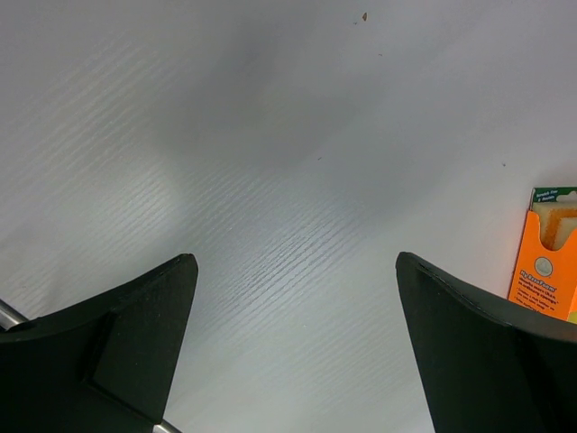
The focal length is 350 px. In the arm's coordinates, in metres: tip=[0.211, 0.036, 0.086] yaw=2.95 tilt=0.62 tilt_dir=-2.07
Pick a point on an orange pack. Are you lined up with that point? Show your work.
Orange pack: pixel (544, 284)
Spot straight below the gripper: (271, 215)
Gap right in the image ≈ 0.179 m
Gap up in the image ≈ -0.052 m
Image right, in the arm's axes = (cos(yaw), sin(yaw)) = (cos(2.95), sin(2.95)) = (-0.982, 0.190)
Image up, in the arm's axes = (-sin(yaw), cos(yaw)) = (-0.190, -0.982)
Move = gap right × image right + gap up × image up = 0.179 × (-0.982, 0.190) + (-0.052) × (-0.190, -0.982) = (-0.166, 0.085) m
Goal = tip + move = (0.211, 0.036) + (-0.166, 0.085) = (0.045, 0.121) m
Distance to move = √((-0.166)² + 0.085²) = 0.186 m
Lined up (within 0.02 m)? 0.186 ≥ 0.02, so no
